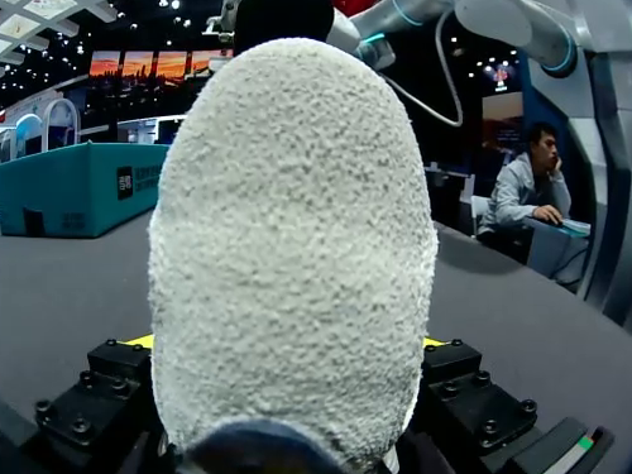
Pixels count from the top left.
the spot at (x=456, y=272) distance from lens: 0.28 m
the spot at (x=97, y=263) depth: 0.22 m
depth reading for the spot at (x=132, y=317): 0.15 m
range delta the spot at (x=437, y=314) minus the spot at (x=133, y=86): -3.60 m
